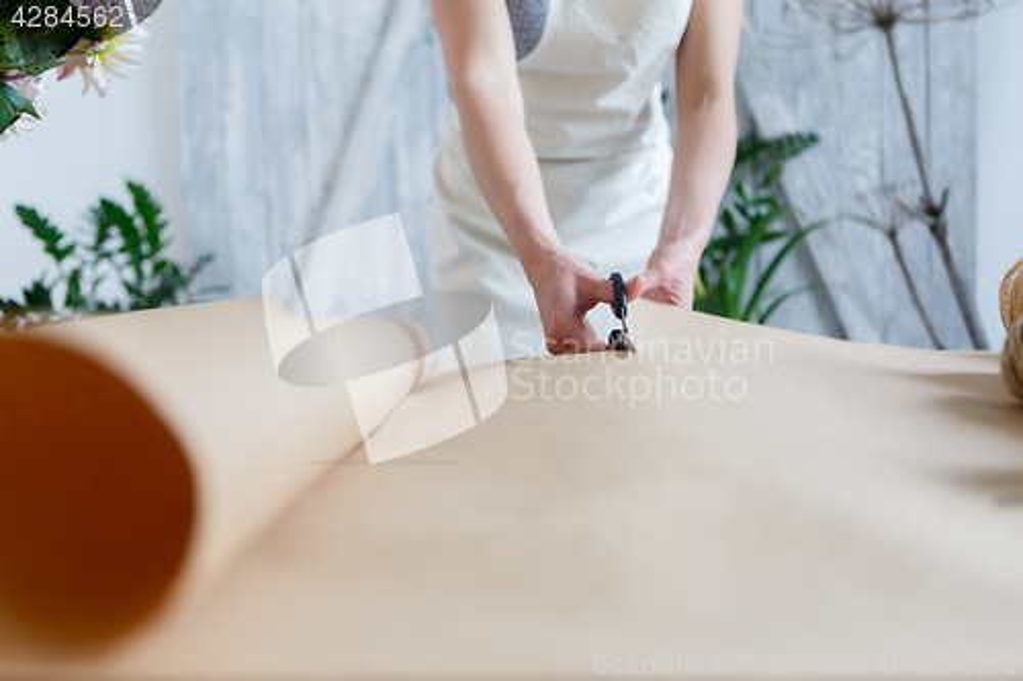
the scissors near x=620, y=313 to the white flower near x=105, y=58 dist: 55 cm
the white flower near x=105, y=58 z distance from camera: 85 cm
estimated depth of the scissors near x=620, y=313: 97 cm
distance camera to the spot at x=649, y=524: 59 cm
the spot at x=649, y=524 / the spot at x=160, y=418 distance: 30 cm
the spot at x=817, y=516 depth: 59 cm
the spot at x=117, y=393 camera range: 52 cm
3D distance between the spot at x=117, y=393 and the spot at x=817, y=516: 42 cm
